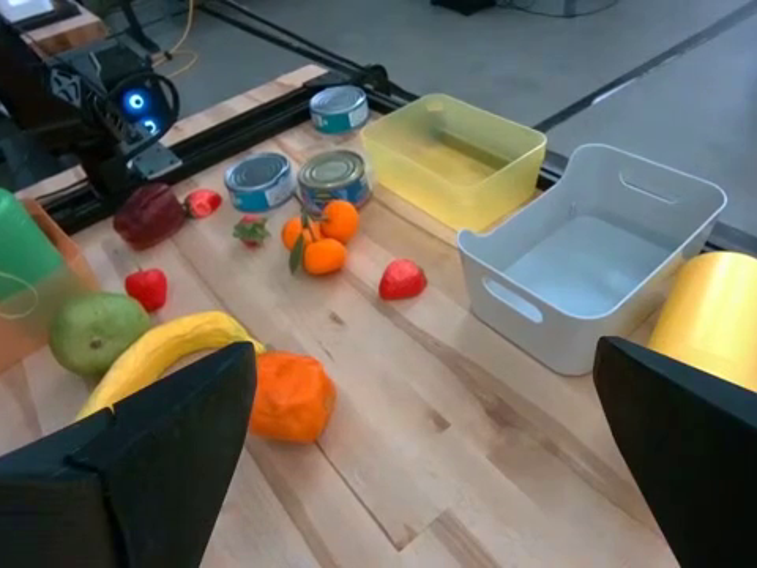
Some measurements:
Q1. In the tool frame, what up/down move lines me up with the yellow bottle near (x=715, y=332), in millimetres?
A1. 92 millimetres down

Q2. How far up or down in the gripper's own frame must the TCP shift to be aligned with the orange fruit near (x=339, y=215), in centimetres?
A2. 7.0 centimetres down

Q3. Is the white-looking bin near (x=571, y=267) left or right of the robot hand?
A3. right

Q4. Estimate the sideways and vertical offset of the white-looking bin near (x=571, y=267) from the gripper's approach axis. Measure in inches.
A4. 6.3 inches to the right; 4.1 inches down

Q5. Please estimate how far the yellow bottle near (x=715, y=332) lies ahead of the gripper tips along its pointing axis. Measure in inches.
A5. approx. 8.0 inches

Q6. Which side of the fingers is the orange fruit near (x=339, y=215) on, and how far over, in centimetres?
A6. 6.3 centimetres to the left

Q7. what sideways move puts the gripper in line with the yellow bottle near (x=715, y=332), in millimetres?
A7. 200 millimetres to the right

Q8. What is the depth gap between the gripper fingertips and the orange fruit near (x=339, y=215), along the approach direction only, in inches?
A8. approx. 17.0 inches

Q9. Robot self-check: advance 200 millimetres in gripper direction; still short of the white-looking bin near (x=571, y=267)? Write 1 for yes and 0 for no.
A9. 1

